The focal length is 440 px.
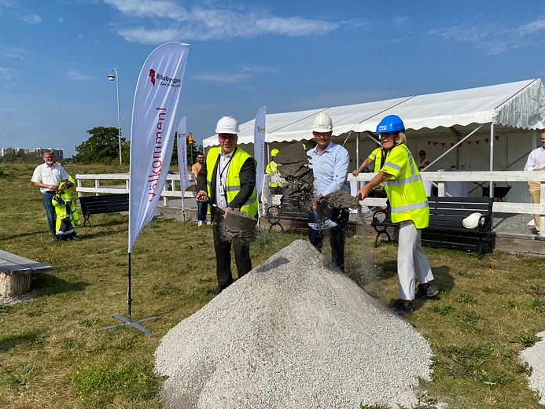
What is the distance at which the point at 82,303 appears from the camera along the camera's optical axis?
5127mm

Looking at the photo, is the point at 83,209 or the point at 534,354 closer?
the point at 534,354

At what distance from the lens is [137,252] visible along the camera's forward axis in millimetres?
8020

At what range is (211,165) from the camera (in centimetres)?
452

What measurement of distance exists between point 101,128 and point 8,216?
40221 mm

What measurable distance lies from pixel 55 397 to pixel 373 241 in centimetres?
577

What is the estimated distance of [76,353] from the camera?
3737 millimetres

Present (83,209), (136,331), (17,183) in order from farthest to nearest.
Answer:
(17,183), (83,209), (136,331)

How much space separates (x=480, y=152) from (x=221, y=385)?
12.3 m

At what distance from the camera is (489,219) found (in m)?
6.66

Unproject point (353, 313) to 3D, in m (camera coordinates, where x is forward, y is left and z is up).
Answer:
(3.47, -0.64, -0.86)

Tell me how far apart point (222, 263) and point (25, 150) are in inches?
1688

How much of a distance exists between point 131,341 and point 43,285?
262 centimetres

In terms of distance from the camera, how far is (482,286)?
5237 millimetres

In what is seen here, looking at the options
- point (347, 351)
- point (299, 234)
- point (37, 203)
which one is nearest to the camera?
point (347, 351)

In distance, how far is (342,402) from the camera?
108 inches

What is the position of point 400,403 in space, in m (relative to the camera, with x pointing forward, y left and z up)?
(2.79, -0.81, -1.26)

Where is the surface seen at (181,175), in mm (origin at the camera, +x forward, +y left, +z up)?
(11410, 2345, 740)

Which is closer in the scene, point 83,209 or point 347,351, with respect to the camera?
point 347,351

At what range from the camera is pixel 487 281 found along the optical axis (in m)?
5.43

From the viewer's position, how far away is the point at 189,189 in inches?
813

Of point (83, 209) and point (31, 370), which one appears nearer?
point (31, 370)

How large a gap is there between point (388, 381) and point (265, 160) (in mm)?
9644
